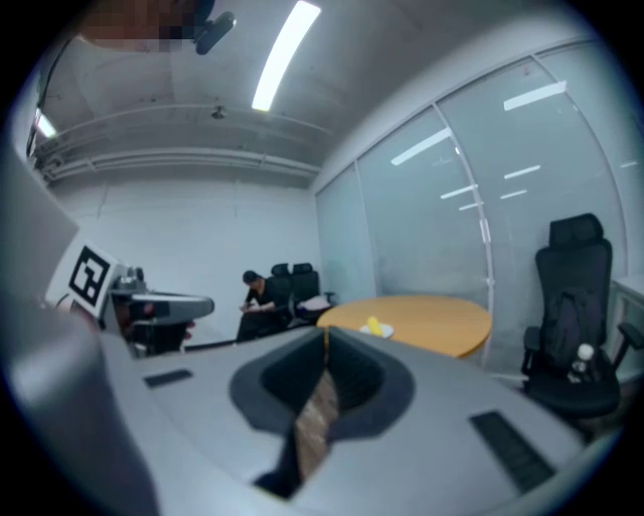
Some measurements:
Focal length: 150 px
| 3D dist the table at (434, 321) to the corn cob at (376, 326) | 0.31m |
| the table at (434, 321) camera distance | 0.64m |
| farther of pixel (281, 127) and the corn cob at (376, 326) | pixel (281, 127) |
